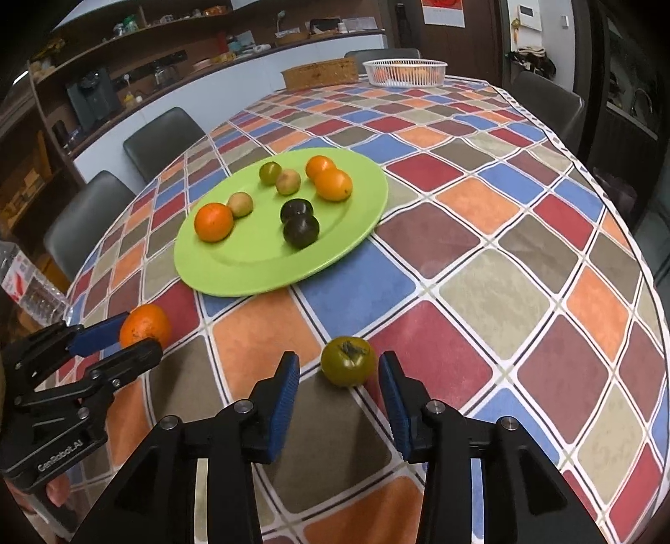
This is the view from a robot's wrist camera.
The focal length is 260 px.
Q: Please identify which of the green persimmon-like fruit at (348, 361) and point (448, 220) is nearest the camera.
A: The green persimmon-like fruit at (348, 361).
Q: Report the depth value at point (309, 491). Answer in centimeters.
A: 10.7 centimeters.
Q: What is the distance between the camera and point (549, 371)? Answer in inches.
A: 4.6 inches.
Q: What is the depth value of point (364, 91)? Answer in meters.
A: 0.541 meters.
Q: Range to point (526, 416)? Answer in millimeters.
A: 106 millimeters.
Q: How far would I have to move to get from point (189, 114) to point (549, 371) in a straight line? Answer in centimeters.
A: 152.0 centimeters.
